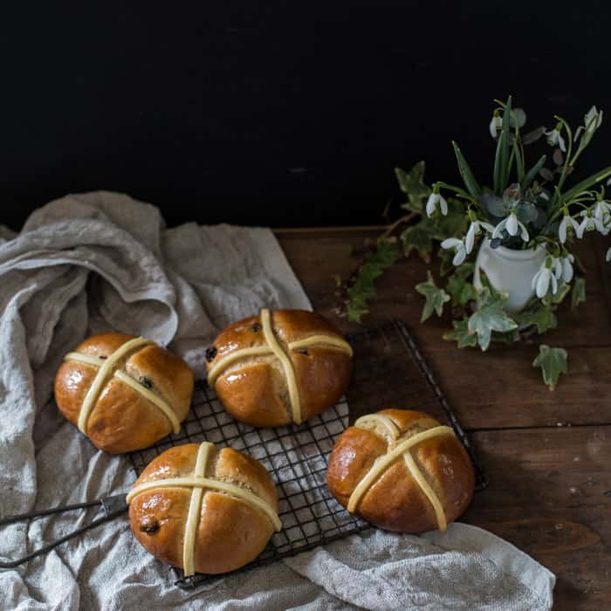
The white ceramic vase has a depth from the camera of 0.915 m.
Out of the spot at (127,181) and the green leaf near (503,152), the one further from the camera is the spot at (127,181).
The glazed bun crust near (397,477) has a depth from the camera of 0.841 m.
The wire cooling rack near (316,441) lies at a distance from the white ceramic vase near (509,271) of about 0.177 m.
From the viewpoint of this photo, the spot at (375,299) is 0.987 m away.
From the viewpoint of this photo, the wire cooling rack is 0.908 m away.
A straight line from the glazed bun crust near (397,477) to the green leaf near (503,152) would be 0.222 m long.
